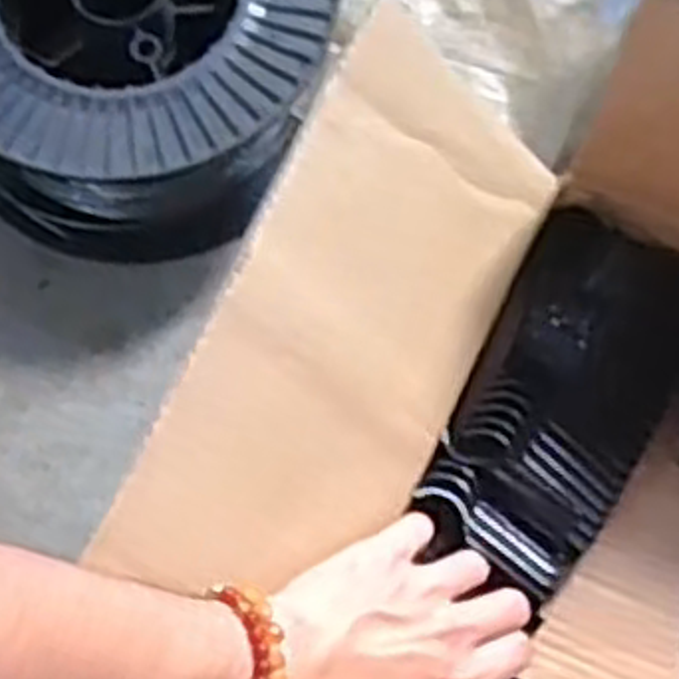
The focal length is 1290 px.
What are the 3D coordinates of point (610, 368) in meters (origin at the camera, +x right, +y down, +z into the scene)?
(0.135, 0.016, 0.664)

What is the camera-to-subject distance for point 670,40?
1.851ft

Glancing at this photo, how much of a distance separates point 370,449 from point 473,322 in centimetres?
9.2

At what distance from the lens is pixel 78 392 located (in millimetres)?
751

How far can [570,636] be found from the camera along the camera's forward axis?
24.89 inches

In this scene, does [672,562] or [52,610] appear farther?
[672,562]

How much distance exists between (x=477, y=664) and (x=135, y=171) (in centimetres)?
32.4

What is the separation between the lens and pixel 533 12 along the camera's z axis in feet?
2.70

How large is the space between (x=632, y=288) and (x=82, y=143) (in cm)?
30.0

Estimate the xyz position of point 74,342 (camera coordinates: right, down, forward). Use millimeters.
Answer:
(-158, 2, 766)

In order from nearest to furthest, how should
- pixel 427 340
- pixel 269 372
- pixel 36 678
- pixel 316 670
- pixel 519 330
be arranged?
pixel 36 678, pixel 316 670, pixel 269 372, pixel 427 340, pixel 519 330

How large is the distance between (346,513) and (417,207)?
0.14 m

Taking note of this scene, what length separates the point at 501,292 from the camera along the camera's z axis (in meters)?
0.65

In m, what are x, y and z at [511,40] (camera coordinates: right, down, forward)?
(0.103, -0.181, 0.829)

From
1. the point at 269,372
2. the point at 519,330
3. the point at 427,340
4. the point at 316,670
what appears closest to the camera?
the point at 316,670

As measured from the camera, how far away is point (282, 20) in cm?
74.9

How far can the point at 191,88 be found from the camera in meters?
0.72

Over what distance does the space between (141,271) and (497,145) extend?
9.64 inches

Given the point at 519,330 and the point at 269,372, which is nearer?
the point at 269,372

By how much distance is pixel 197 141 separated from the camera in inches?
27.90

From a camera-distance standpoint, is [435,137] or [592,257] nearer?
[435,137]

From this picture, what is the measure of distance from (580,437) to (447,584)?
0.12 meters

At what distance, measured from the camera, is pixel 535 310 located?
26.09 inches
